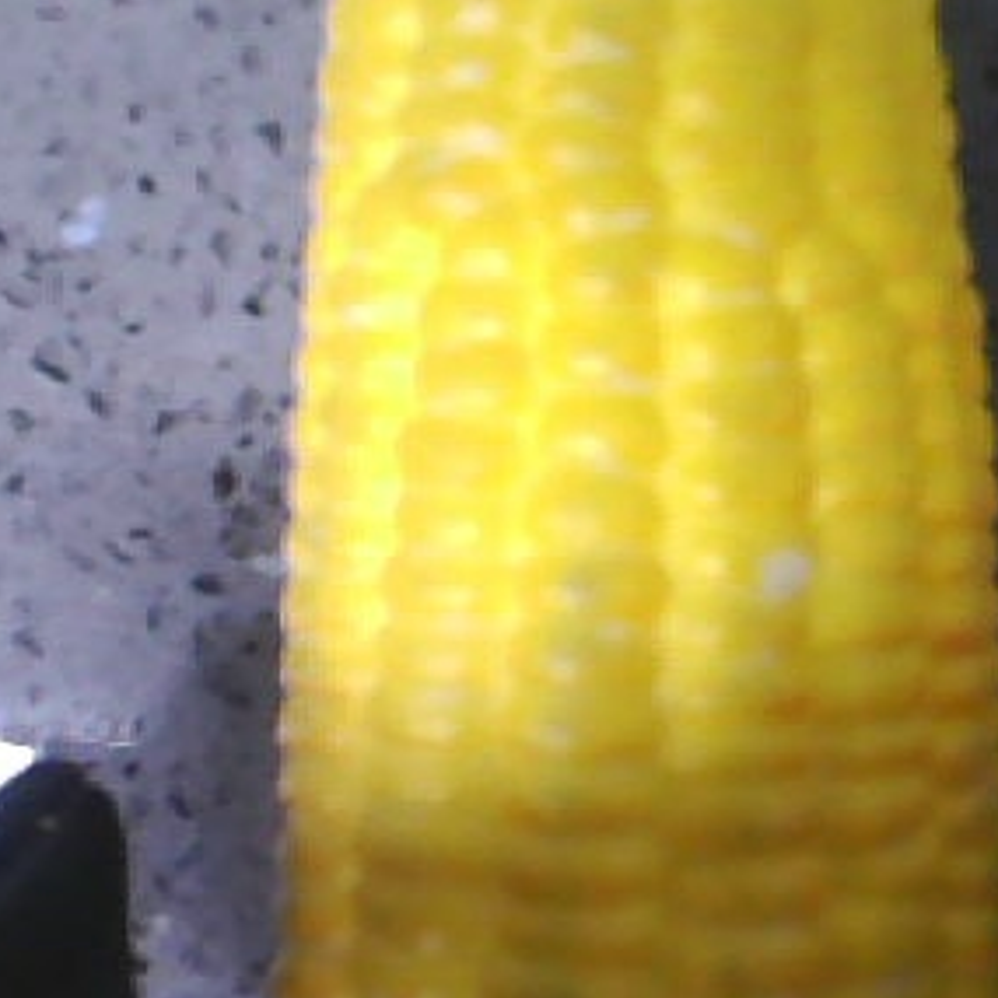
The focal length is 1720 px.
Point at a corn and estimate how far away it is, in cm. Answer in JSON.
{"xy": [646, 723], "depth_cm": 9.3}
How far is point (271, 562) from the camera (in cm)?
13.8
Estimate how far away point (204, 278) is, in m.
0.137
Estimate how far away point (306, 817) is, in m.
0.102
